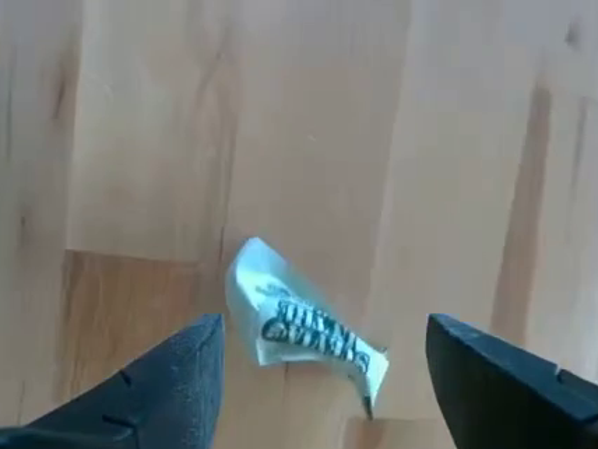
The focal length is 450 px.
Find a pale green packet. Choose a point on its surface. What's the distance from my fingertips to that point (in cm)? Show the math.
Where the fingertips would meet: pixel (330, 330), depth ≈ 10.9 cm
Pale green packet: pixel (291, 329), depth ≈ 12.5 cm
Forward = object depth - fingertip depth = 12.5 - 10.9 = 1.6 cm
Right of the fingertips ≈ -0.9 cm
Down from the fingertips ≈ 0.2 cm
Straight-line distance = √(forward² + right² + down²) = √(1.6² + (-0.9)² + 0.2²) = 1.8 cm
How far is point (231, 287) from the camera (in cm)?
13.2
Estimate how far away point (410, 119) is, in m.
0.138
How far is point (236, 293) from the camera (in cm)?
12.9
